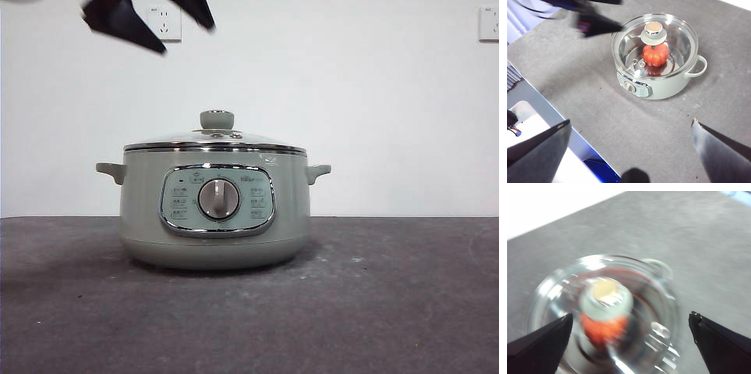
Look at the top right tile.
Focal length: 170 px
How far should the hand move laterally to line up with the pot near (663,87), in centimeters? Right 8.6 cm
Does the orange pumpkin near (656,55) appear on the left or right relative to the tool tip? Right
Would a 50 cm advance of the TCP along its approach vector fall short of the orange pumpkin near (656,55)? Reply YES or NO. NO
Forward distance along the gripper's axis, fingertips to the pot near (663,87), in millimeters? 319 mm
